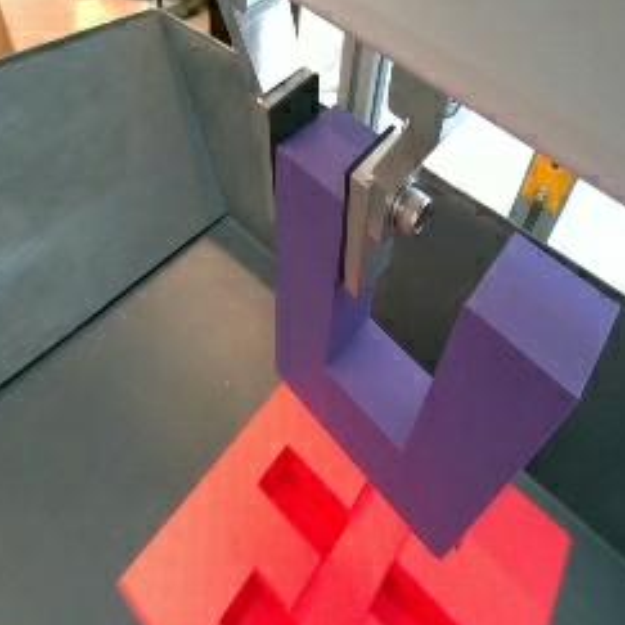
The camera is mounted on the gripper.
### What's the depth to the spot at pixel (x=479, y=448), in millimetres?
Approximately 123 mm.

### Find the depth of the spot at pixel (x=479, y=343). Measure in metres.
Approximately 0.11 m.

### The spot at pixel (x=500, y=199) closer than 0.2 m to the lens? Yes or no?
No.

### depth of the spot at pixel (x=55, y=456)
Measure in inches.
Approximately 14 in.

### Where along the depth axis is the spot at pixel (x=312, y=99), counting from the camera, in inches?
Approximately 5 in.

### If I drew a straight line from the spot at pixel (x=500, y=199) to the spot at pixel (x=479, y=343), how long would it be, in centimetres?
Approximately 31 cm.

